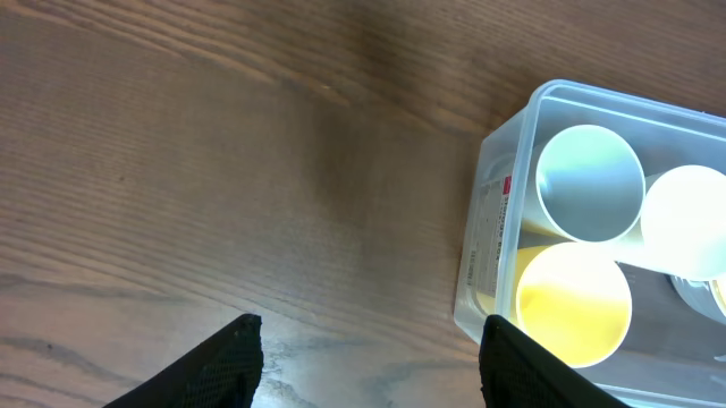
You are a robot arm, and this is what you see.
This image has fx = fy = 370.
From the camera's point of view, how much farther is the point at (484, 42) than the point at (64, 94)?
A. 0.08 m
B. 0.03 m
C. 0.05 m
D. 0.02 m
Answer: C.
Which of the point at (456, 370) and the point at (546, 268) is the camera farther from?
A. the point at (456, 370)
B. the point at (546, 268)
Answer: A.
The point at (559, 186) — depth?
A. 0.29 m
B. 0.58 m
Answer: A.
The point at (120, 323): more than 0.53 m from the lens or not?
A. Yes
B. No
Answer: B.
I'd like the distance from the camera to the point at (96, 224).
A. 0.40 m
B. 0.27 m
Answer: B.
Say how far the point at (559, 186) is from the point at (546, 268).
A. 0.01 m
B. 0.07 m
C. 0.02 m
D. 0.04 m
Answer: B.
how far between the point at (120, 323) and the point at (96, 224)
A. 0.04 m
B. 0.08 m
Answer: B.
How far is the point at (484, 42) located from the point at (456, 370)?
A. 0.18 m
B. 0.45 m
C. 0.28 m
Answer: C.
